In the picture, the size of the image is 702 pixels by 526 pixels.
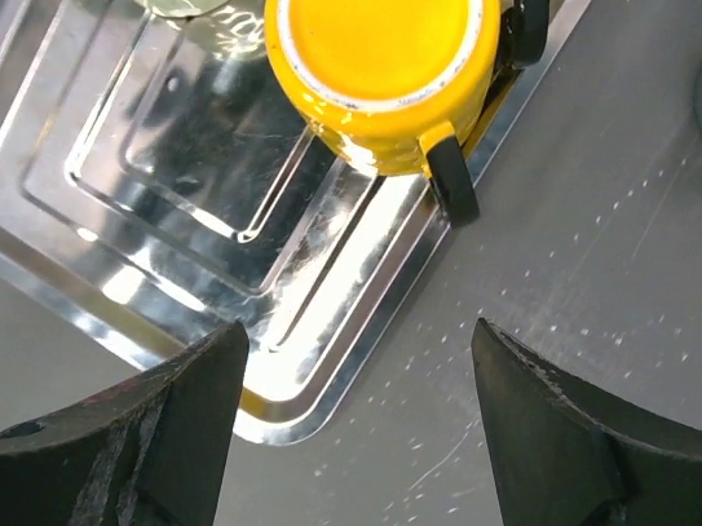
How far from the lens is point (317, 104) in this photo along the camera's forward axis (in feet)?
0.57

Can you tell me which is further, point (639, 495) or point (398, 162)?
point (398, 162)

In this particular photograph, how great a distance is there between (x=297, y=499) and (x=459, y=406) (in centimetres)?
10.5

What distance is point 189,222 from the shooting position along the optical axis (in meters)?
0.28

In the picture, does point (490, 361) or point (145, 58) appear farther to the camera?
point (145, 58)

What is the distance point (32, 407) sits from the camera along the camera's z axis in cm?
30.1

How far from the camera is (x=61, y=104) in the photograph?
11.11 inches

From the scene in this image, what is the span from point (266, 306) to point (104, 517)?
206mm

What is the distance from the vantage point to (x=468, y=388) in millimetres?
263

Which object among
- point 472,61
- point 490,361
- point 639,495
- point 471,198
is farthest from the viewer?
point 471,198

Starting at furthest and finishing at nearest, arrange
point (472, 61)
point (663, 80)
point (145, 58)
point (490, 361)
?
point (145, 58) > point (663, 80) > point (472, 61) > point (490, 361)

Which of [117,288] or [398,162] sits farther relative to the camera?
[117,288]

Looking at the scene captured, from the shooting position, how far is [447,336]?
0.861ft

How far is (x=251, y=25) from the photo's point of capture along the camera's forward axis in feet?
0.86

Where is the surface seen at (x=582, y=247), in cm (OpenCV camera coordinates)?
(11.6, -0.8, 24.9)

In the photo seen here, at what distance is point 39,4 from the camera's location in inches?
10.87

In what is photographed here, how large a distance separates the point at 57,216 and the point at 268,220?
0.12 metres

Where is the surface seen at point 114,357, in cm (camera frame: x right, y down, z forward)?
(-13.4, 5.4, 29.1)

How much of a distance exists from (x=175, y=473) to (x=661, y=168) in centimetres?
25.0

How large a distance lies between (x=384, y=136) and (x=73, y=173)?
0.20 meters

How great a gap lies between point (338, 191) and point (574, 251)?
0.406 feet

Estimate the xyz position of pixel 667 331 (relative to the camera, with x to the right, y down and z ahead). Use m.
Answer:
(0.159, 0.034, 0.246)

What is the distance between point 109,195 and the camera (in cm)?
28.3
